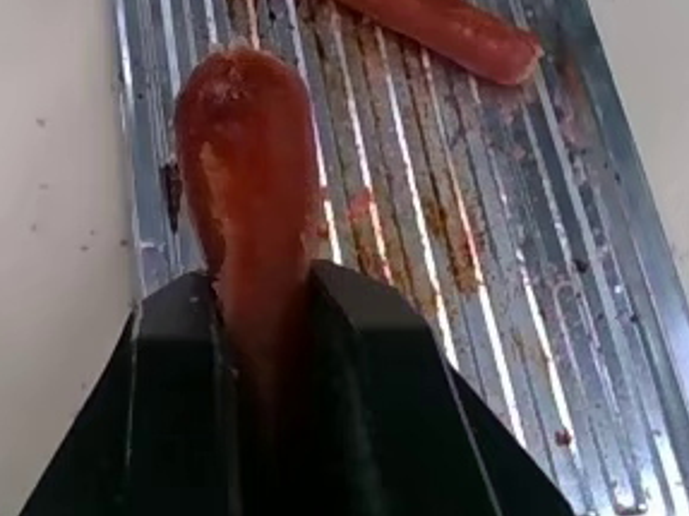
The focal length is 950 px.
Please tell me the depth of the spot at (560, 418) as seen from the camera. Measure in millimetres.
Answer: Its depth is about 244 mm.
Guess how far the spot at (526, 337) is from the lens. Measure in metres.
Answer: 0.250 m.
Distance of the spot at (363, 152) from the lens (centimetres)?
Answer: That's 26.2 cm.
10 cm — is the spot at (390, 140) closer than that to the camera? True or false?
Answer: False
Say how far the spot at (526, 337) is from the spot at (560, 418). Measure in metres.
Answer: Best guess: 0.022 m.
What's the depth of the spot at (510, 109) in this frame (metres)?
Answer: 0.272 m, roughly.
